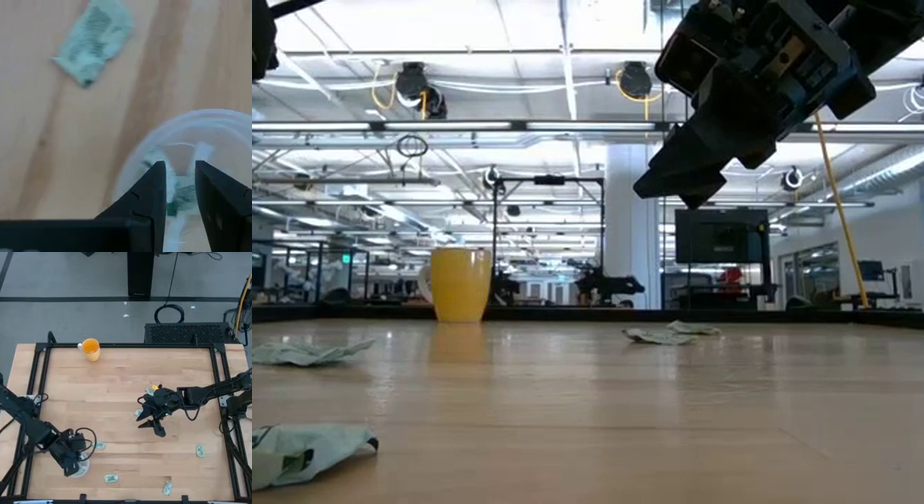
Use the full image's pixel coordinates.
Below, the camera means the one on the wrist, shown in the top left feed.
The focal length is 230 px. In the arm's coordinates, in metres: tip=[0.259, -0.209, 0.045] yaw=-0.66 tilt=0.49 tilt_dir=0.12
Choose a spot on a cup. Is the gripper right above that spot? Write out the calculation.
Cup: pixel (239, 126)
Going straight down, the gripper lands at: (149, 156)
Gap right in the image ≈ 0.068 m
Gap up in the image ≈ 0.020 m
Image right, in the arm's axes = (cos(yaw), sin(yaw)) = (cos(-0.66), sin(-0.66)) = (0.790, -0.613)
Image up, in the arm's axes = (-sin(yaw), cos(yaw)) = (0.613, 0.790)
Move = gap right × image right + gap up × image up = 0.068 × (0.790, -0.613) + 0.020 × (0.613, 0.790) = (0.066, -0.026) m
Goal = tip + move = (0.259, -0.209) + (0.066, -0.026) = (0.325, -0.235) m
Length of the move = √(0.066² + (-0.026)²) = 0.071 m
Lined up (within 0.02 m)? 0.071 ≥ 0.02, so no
